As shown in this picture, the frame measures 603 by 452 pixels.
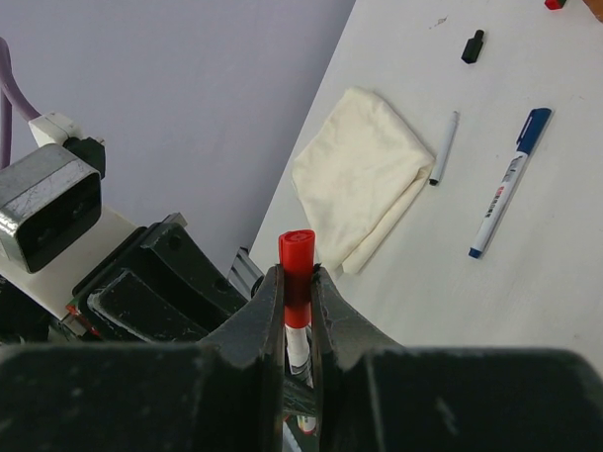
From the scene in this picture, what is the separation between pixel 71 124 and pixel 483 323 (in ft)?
1.05

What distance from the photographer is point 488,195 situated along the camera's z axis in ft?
1.15

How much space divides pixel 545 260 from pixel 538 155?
92 mm

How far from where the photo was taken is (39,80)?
595 mm

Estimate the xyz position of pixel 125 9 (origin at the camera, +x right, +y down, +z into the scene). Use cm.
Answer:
(-28.2, -34.6, 61.3)

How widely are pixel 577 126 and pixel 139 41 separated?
0.63 metres

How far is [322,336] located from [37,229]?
0.422 ft

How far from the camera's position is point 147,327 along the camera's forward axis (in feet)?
0.56

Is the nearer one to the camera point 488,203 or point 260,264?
point 488,203

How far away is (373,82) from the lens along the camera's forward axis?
22.46 inches

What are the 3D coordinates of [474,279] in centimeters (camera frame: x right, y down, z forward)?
(15.3, 4.7, 33.7)

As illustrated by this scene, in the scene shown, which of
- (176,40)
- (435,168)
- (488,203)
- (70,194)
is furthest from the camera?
(176,40)

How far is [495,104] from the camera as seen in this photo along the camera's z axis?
1.229 ft

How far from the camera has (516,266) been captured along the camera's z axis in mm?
309

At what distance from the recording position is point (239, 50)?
0.70m

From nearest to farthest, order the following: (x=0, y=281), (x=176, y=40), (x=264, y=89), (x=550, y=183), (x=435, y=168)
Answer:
1. (x=0, y=281)
2. (x=550, y=183)
3. (x=435, y=168)
4. (x=176, y=40)
5. (x=264, y=89)

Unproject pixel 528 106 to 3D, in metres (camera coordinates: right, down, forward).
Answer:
(0.205, -0.108, 0.344)

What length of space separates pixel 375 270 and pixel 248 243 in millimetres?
423

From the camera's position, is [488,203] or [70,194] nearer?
[70,194]

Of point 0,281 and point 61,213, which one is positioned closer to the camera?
point 61,213

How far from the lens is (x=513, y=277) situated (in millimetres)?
309

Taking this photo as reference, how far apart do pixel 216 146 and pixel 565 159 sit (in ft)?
1.90

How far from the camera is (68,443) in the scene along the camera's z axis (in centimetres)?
3.0
